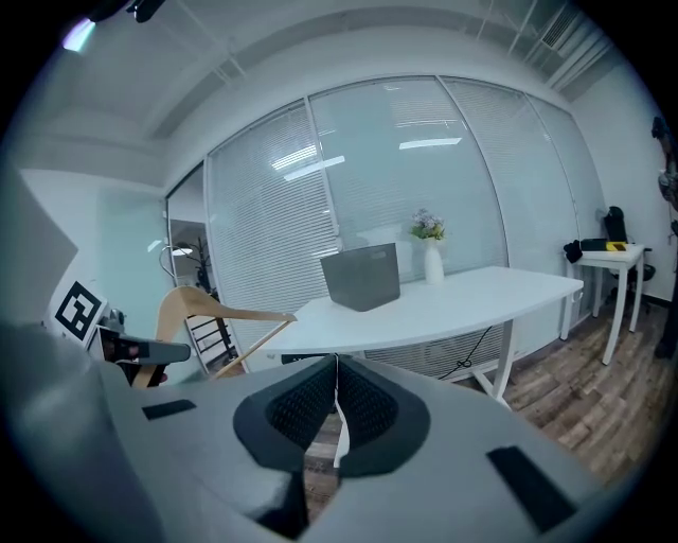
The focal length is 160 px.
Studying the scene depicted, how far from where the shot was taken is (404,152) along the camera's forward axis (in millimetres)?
817

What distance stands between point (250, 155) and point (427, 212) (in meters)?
1.378

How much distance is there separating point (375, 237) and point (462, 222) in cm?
55.1

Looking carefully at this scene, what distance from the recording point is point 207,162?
1099 mm

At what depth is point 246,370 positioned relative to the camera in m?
1.224

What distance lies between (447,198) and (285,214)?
41.05 inches

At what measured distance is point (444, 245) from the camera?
0.839 m

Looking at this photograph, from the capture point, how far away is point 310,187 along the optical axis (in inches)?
37.96

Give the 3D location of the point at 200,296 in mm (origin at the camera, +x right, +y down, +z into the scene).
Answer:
(-215, 34, 203)

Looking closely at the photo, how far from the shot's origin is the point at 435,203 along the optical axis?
2.696ft

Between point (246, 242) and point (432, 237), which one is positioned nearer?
point (432, 237)

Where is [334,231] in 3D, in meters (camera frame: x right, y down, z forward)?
(-0.025, -0.259, 0.950)

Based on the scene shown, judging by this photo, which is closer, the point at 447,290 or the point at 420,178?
the point at 447,290

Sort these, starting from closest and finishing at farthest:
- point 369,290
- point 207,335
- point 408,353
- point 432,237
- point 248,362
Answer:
point 369,290
point 432,237
point 408,353
point 248,362
point 207,335

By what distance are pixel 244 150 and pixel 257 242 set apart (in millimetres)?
858

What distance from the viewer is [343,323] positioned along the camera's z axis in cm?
52.8

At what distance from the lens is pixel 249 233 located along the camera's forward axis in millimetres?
1089

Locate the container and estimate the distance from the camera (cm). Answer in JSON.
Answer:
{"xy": [362, 277], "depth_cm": 56.9}
